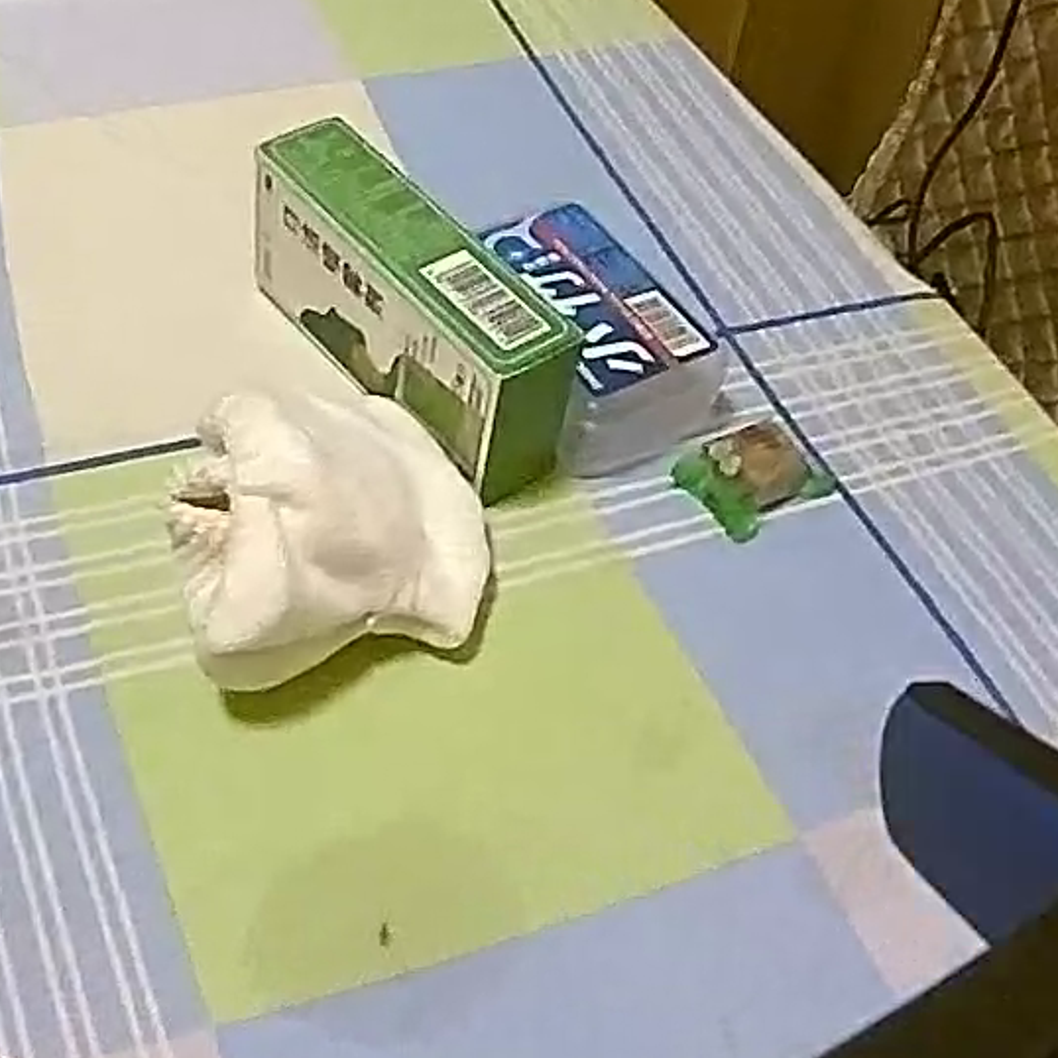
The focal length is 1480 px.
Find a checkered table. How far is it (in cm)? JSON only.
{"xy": [130, 34], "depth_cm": 58.8}
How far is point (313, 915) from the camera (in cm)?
31.3
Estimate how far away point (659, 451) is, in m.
0.43
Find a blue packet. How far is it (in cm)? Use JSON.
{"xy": [622, 351], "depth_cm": 42.2}
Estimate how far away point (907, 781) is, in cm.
12.4
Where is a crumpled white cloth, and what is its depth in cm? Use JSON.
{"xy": [333, 531], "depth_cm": 34.6}
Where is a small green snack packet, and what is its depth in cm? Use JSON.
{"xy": [754, 469], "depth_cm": 41.3}
